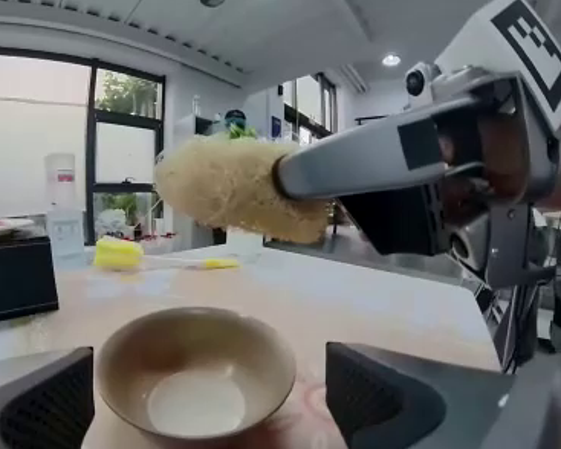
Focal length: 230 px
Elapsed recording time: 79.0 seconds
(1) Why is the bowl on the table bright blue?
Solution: The bowl isn't blue; it is brownish.
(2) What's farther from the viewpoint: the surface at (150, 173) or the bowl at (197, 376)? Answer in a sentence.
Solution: The surface at (150, 173), it's more distant.
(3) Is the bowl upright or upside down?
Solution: The bowl is upright, with its open side facing up.
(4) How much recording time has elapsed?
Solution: The elapsed recording time is 79.0 seconds.
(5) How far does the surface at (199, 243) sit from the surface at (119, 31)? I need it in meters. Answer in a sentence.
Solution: It's about 2.62 metres.
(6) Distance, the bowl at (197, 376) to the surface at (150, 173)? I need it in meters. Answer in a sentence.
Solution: I'd say 3.07 metres.
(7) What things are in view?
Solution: Bowl, robot arm, tan spongy object, yellow-headed brush, table, windows
